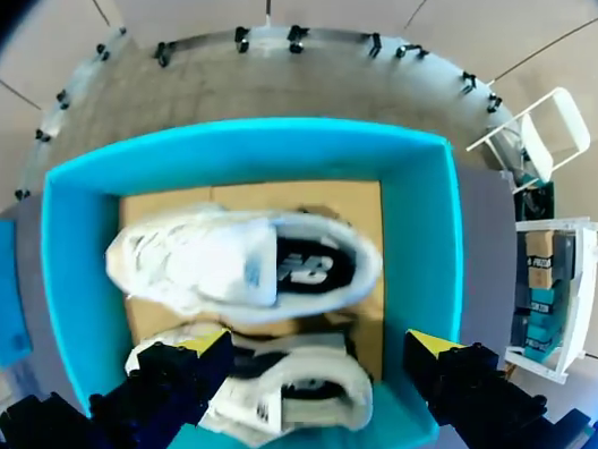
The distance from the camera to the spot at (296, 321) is 0.273 meters.
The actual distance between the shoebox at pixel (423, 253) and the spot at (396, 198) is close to 0.074 meters.
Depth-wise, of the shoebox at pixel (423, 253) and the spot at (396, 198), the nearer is the shoebox at pixel (423, 253).
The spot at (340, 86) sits 1.151 meters from the camera.
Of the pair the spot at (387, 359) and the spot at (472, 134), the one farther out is the spot at (472, 134).
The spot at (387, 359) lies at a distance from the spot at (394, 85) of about 1.460 meters.
